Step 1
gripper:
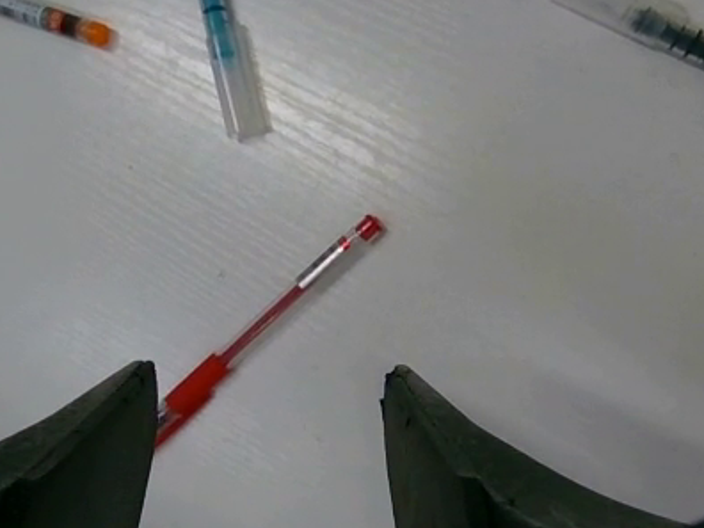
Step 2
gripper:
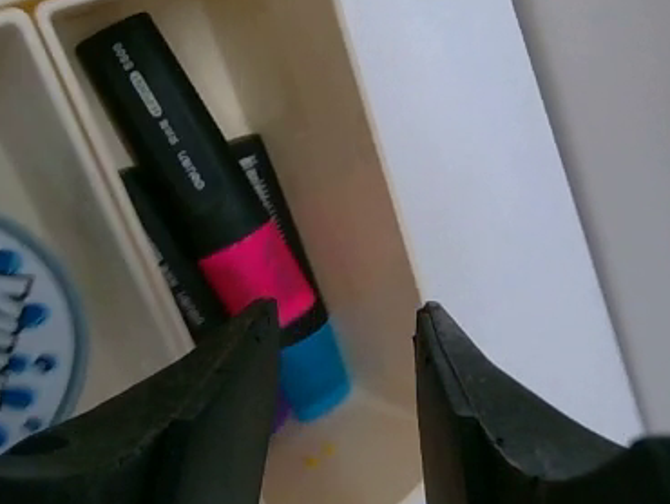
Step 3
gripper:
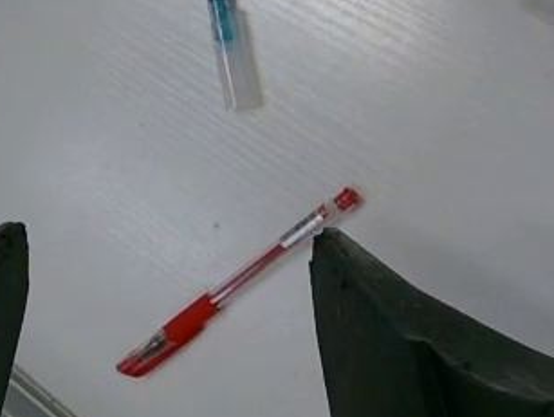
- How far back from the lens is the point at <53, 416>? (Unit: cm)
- The camera is 38.2 centimeters from the point at <53, 416>.
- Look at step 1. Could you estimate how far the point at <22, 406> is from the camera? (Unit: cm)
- 30.3 centimeters or so.
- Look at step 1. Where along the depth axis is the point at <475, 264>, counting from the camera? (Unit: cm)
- Looks like 25.9 centimeters.
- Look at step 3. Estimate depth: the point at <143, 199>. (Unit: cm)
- It's about 34.1 centimeters away.
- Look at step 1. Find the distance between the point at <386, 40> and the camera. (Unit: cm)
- Somewhere near 26.2 centimeters.
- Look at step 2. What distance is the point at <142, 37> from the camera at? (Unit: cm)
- The camera is 20.1 centimeters from the point at <142, 37>.
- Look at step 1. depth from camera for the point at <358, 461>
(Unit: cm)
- Maybe 27.2 centimeters.
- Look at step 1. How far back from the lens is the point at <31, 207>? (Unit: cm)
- Roughly 29.7 centimeters from the viewpoint.
